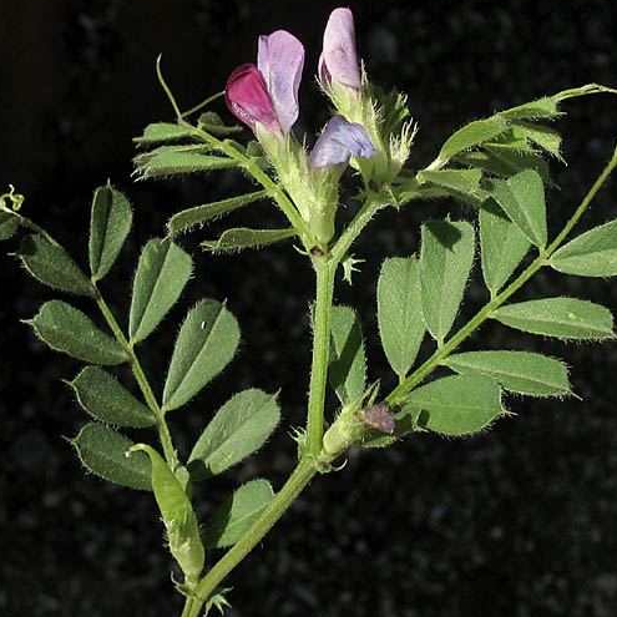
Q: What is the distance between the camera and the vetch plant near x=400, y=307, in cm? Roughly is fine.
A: Its depth is about 22 cm.
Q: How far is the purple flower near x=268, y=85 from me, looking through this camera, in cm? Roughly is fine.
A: I'd estimate 20 cm.
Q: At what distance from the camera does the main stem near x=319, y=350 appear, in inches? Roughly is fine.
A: 8 in or so.
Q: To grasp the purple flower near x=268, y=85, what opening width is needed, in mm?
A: Something like 9 mm.
